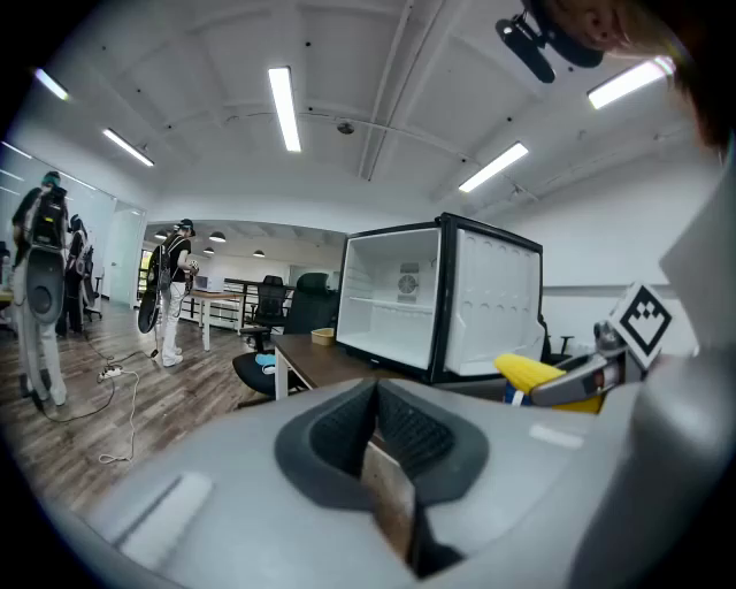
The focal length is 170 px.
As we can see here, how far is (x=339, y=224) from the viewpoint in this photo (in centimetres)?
330.6

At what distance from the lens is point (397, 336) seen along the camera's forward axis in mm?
744

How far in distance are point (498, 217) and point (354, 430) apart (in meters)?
4.556

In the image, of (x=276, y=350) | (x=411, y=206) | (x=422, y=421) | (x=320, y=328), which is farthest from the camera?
(x=411, y=206)

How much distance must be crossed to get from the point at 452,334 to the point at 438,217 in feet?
1.072

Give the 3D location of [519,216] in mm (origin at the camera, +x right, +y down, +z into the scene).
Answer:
(3075, -1615, 2738)

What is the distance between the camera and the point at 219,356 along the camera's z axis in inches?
68.48

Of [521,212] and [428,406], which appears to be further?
[521,212]

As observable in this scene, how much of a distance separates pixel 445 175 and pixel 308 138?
8.355 feet

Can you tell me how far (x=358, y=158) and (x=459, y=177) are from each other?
1893 millimetres

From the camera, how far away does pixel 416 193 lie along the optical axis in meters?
3.491

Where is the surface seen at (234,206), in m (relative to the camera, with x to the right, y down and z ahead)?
(-2.708, -1.773, 2.721)

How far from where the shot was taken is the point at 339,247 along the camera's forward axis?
15.440ft

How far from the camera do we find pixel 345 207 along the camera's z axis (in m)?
3.269

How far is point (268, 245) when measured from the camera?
419.0 cm

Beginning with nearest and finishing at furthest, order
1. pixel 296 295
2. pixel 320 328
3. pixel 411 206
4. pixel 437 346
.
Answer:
pixel 437 346, pixel 320 328, pixel 296 295, pixel 411 206

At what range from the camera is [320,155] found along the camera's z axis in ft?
8.857

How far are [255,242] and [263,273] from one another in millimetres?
878

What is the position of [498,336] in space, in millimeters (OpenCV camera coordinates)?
(383, 124, 441)

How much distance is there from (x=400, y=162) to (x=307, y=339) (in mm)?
3325

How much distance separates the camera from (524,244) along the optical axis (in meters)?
0.457

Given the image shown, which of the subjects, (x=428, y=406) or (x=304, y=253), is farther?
(x=304, y=253)

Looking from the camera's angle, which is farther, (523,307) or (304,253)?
(304,253)
